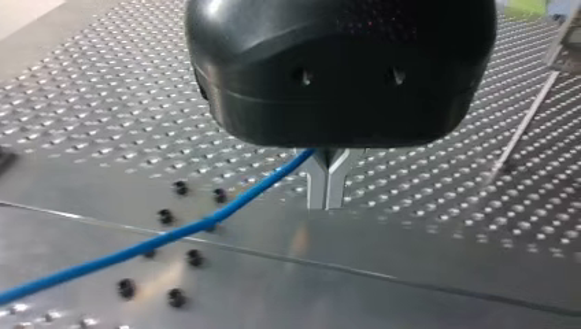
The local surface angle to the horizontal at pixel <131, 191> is 0 deg.
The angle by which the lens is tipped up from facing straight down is 51 deg.
